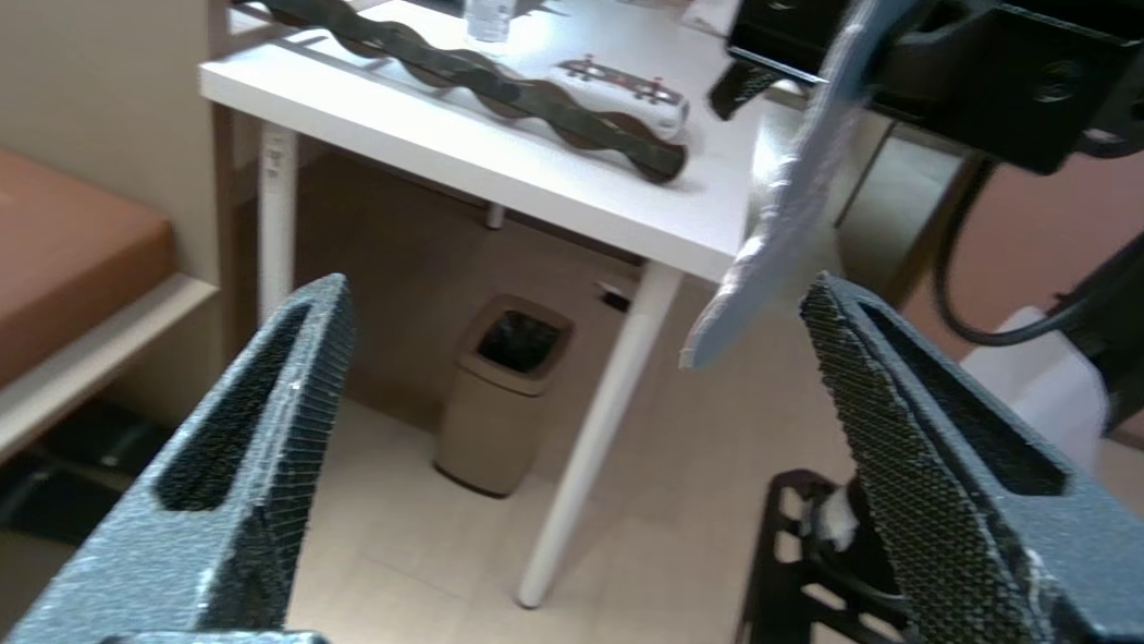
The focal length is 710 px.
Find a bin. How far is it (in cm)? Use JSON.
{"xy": [516, 336], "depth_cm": 118.9}
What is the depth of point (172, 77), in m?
0.741
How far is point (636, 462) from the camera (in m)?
1.419
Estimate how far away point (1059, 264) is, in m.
1.626
